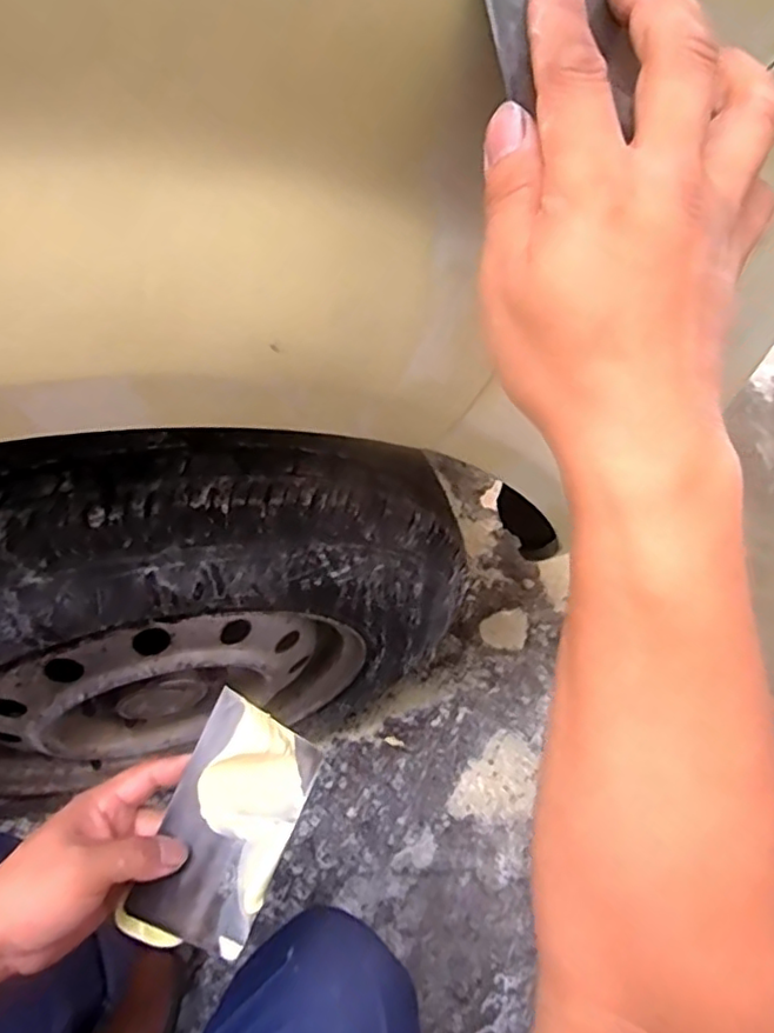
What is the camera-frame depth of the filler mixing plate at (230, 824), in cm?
41.1
